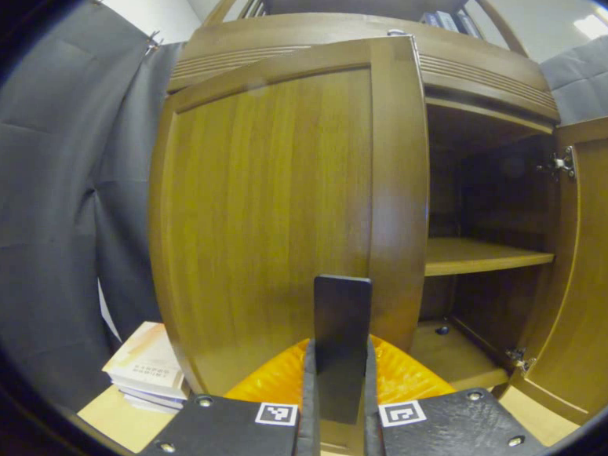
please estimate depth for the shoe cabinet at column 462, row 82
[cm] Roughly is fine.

23 centimeters

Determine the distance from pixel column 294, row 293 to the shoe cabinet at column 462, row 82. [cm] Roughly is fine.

35 centimeters

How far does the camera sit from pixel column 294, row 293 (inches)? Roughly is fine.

8 inches

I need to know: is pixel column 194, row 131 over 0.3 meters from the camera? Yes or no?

no

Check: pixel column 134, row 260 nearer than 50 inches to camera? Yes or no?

yes

